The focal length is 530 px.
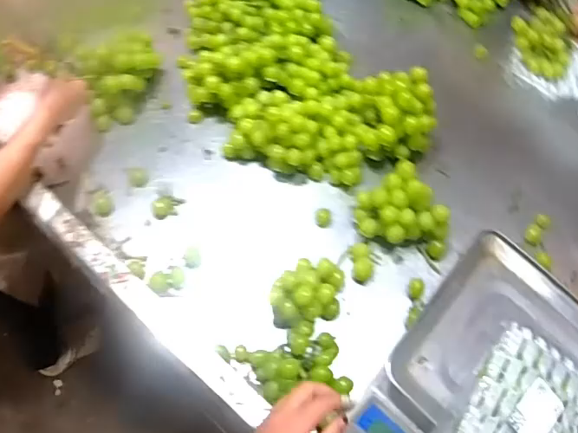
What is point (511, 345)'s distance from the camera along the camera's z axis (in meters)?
0.490

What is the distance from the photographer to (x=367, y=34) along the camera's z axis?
1.249 meters

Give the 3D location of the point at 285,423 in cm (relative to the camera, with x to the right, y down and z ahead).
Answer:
(0.5, 18.0, 44.7)

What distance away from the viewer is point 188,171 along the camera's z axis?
786 millimetres

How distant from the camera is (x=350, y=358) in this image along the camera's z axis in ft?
2.105

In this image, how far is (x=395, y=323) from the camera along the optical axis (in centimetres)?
68.7

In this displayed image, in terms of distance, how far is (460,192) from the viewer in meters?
0.810

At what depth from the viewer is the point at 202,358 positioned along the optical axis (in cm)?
57.9

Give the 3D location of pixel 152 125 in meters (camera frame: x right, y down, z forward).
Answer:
(-0.217, -0.148, 0.830)

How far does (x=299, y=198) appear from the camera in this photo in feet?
2.565

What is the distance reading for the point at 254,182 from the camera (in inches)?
31.14
